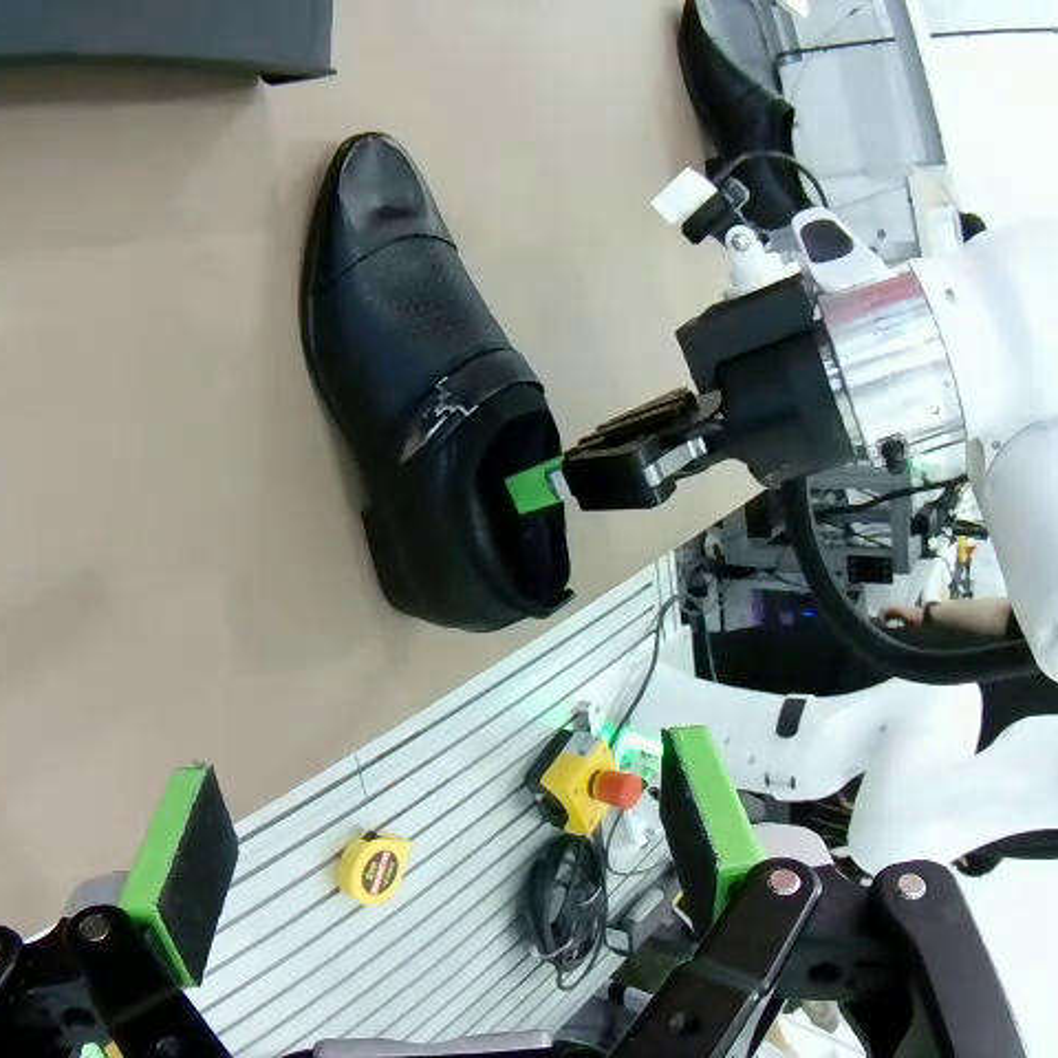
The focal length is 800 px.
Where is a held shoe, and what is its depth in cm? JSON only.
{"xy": [430, 441], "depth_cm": 38.2}
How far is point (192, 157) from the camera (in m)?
0.347
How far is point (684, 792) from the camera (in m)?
0.119
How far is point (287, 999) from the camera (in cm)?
58.9
